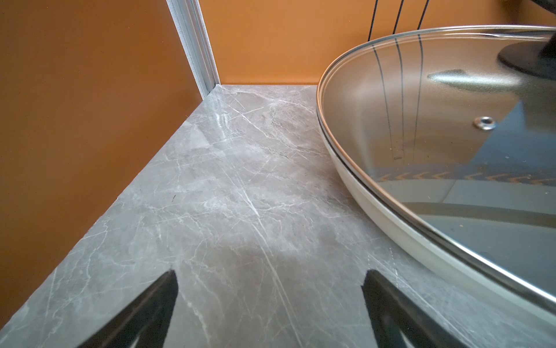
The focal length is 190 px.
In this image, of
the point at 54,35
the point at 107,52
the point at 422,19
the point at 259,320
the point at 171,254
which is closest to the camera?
the point at 259,320

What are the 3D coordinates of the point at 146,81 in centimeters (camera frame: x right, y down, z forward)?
(-20.8, -13.9, 32.4)

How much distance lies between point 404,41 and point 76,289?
0.435 meters

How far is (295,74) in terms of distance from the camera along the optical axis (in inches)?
16.82

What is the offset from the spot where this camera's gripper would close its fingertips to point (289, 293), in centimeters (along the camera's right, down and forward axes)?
(1.4, 4.3, 6.3)

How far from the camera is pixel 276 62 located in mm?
420

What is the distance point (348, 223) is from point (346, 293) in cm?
5.9

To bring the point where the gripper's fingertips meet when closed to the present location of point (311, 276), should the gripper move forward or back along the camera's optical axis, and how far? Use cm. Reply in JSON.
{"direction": "forward", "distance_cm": 6.9}

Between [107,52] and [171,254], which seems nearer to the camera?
[171,254]

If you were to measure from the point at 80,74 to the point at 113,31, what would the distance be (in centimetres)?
7.8

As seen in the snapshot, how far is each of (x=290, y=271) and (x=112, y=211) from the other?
0.223 meters

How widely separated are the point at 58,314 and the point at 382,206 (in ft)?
0.888

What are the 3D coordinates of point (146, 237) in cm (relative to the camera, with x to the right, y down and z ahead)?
(-13.4, 6.7, 20.7)

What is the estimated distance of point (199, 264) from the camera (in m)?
0.182

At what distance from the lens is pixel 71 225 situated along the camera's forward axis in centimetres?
23.2

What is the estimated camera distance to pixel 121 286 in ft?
0.583

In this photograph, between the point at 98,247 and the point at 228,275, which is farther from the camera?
the point at 98,247

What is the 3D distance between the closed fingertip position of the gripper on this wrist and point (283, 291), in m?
0.078

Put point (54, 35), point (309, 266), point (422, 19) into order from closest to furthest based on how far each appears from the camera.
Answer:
point (309, 266)
point (54, 35)
point (422, 19)

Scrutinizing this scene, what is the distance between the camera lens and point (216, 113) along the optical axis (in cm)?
36.0

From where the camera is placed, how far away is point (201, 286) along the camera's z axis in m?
0.170

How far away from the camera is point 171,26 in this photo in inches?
14.39

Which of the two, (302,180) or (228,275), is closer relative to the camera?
(228,275)

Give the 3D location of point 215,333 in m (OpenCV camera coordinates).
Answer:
(-0.043, 0.115, 0.147)

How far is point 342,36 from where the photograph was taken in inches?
14.16

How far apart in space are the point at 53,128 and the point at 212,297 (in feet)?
0.808

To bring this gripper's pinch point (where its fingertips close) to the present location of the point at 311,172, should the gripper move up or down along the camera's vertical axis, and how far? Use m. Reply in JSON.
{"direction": "up", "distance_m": 0.048}
